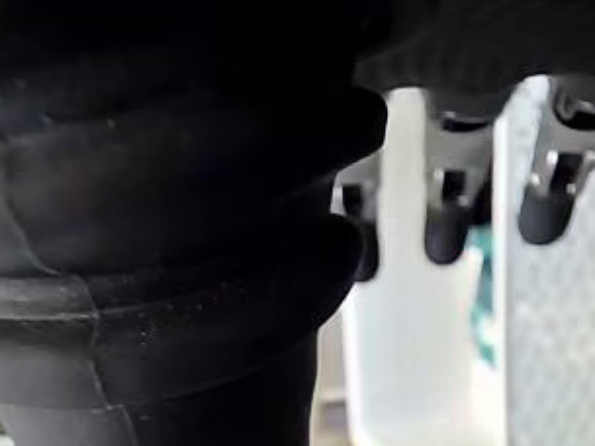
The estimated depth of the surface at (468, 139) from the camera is 15.2 cm.
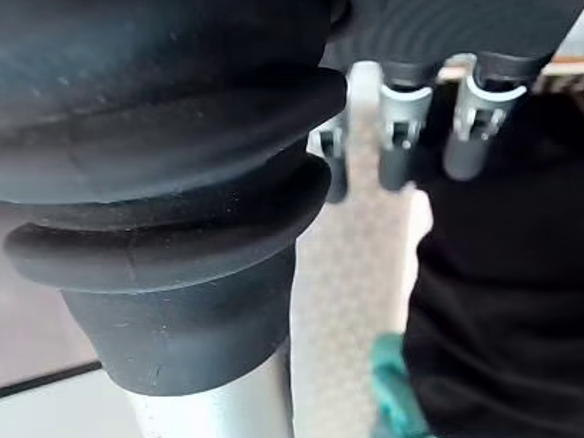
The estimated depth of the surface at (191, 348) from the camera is 6.6 cm.
